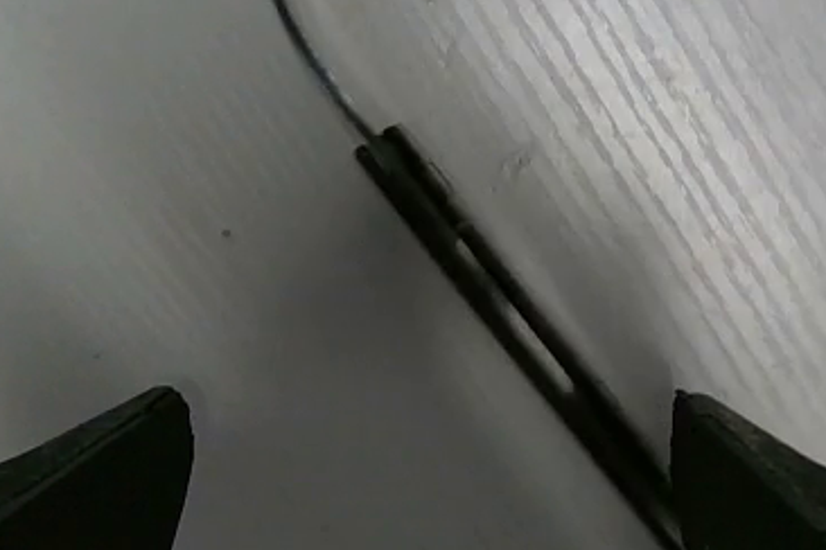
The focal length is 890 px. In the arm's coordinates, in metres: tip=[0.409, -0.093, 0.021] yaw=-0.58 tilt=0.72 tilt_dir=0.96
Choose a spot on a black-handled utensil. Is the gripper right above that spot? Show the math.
Black-handled utensil: pixel (508, 336)
Spot straight below the gripper: (426, 393)
Error right in the image: about 0.015 m
Error up in the image: about 0.011 m
Image right, in the arm's axes = (cos(yaw), sin(yaw)) = (cos(-0.58), sin(-0.58)) = (0.836, -0.548)
Image up, in the arm's axes = (-sin(yaw), cos(yaw)) = (0.548, 0.836)
Move = error right * image right + error up * image up = 0.015 * (0.836, -0.548) + 0.011 * (0.548, 0.836) = (0.019, 0.001) m
Goal = tip + move = (0.409, -0.093) + (0.019, 0.001) = (0.428, -0.092) m
Distance to move = sqrt(0.019^2 + 0.001^2) = 0.019 m
Lined up (within 0.02 m)? 0.019 < 0.02, so yes
